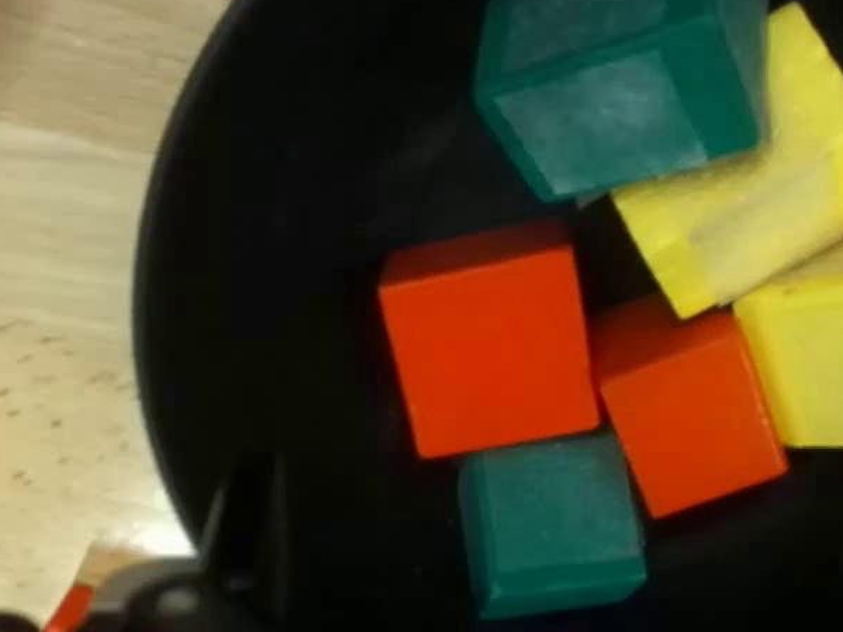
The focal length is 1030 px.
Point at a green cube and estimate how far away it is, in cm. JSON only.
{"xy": [559, 527], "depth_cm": 20.7}
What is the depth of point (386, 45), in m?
0.175
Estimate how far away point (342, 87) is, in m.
0.176
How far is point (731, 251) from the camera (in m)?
0.178
